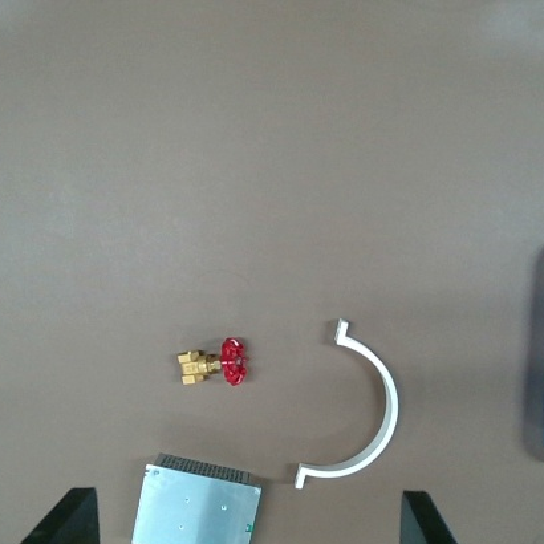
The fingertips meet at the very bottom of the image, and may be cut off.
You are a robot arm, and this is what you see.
Is the red handwheel within 0.02m of the gripper's line of approach? Yes or no?
No.
Forward distance along the gripper's axis, fingertips to the red handwheel, in m? Use a full sentence.
For the fingertips to be even with the red handwheel, the arm must advance 0.386m.
Give the lateral move that would center the gripper on the metal box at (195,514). Use m. Use a full sentence.
The left-right offset of the metal box with respect to the end effector is 0.086m to the left.
Is the red-handled brass valve at (199,365) leftward or rightward of the gripper? Use a full sentence.
Relative to the end effector, the red-handled brass valve at (199,365) falls on the left.
